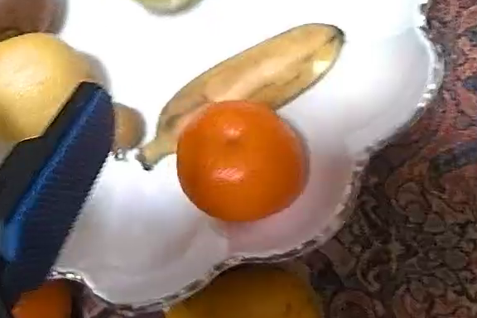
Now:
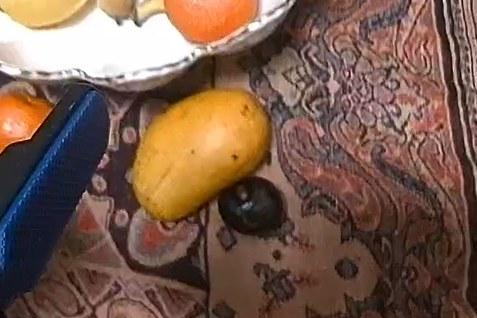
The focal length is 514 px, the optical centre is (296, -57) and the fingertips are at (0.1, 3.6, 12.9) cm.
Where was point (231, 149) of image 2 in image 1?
out of view
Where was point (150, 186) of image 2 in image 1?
out of view
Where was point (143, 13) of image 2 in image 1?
[152, 155]
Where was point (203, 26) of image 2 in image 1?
[230, 213]
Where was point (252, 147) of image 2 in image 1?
out of view
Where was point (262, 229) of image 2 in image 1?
out of view
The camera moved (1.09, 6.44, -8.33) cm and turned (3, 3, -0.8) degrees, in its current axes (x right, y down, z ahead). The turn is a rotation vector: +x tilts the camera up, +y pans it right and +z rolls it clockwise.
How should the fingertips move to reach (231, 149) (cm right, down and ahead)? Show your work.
Match in image 1: out of view, so can't triangulate
Estimated depth ≈ 21.7 cm
Right of the camera ≈ -2.9 cm
Down from the camera ≈ 9.3 cm
From the fingertips = (right, down, depth) - fingertips = (-2.9, 9.3, 21.7) - (0.1, 3.6, 12.9) = (-3.0, 5.7, 8.8) cm
Between the fingers? no
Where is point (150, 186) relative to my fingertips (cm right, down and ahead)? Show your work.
Match in image 1: out of view, so can't triangulate
Estimated depth ≈ 21.1 cm
Right of the camera ≈ -6.7 cm
Down from the camera ≈ 11.2 cm
From the fingertips = (right, down, depth) - fingertips = (-6.7, 11.2, 21.1) - (0.1, 3.6, 12.9) = (-6.8, 7.6, 8.2) cm
Between the fingers? no
